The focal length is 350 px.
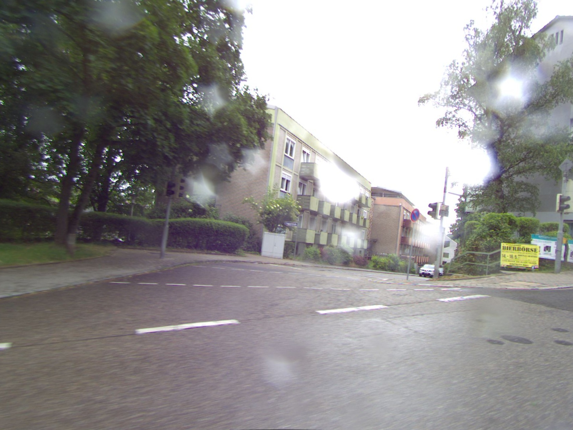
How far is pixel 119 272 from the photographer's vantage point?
9.58 metres

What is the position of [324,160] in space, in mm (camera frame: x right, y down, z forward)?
(3818, -5348, 36090)

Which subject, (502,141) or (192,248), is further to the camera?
(502,141)

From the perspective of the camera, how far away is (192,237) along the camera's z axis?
18078mm

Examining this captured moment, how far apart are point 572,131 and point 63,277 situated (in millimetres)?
23171

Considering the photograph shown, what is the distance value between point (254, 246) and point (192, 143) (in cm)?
1413

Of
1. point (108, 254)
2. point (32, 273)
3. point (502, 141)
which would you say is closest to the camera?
point (32, 273)

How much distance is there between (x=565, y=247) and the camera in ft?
44.7

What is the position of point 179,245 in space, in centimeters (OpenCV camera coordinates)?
(-521, 143, 1714)

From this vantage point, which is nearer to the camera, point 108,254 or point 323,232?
point 108,254

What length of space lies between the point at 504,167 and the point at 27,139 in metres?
26.1

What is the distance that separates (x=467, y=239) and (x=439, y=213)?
8.73 feet

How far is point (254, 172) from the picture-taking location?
88.8 feet

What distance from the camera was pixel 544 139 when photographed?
61.4 ft

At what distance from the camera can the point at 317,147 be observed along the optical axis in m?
34.4

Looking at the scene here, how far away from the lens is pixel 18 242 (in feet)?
36.6

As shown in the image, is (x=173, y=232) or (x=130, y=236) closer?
(x=130, y=236)

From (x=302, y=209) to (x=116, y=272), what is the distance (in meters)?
23.5

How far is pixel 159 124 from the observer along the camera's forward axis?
9483mm

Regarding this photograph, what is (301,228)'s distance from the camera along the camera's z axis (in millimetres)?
30011

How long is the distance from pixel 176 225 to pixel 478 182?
1800cm

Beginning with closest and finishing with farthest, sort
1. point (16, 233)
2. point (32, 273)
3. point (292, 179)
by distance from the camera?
point (32, 273) → point (16, 233) → point (292, 179)

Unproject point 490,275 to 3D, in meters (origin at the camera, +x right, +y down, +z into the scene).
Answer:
(6.43, 1.82, 11.21)
